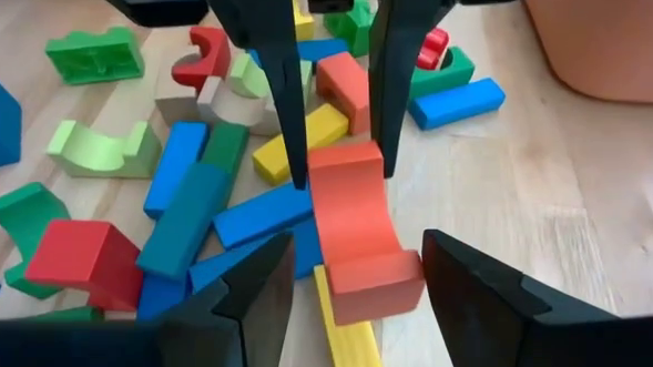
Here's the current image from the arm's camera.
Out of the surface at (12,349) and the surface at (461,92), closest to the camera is the surface at (12,349).
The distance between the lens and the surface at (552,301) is 6.6 cm.
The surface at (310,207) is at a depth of 23.0 cm.
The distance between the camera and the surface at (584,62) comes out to 29.3 cm.
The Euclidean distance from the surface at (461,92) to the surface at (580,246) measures 14.0 cm.
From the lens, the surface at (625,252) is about 23.6 cm away.
